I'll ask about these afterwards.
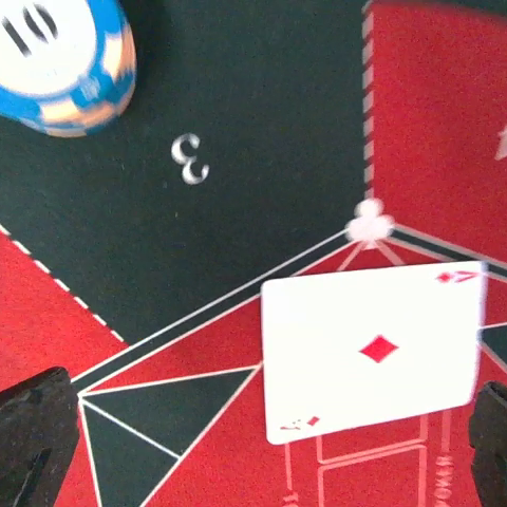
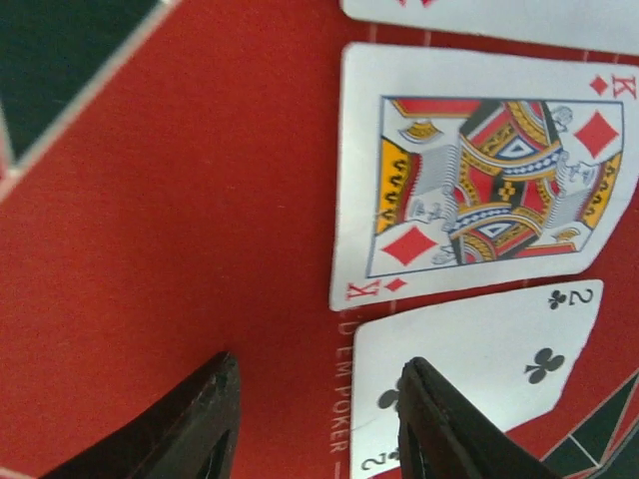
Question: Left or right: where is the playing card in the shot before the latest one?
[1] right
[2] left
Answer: 1

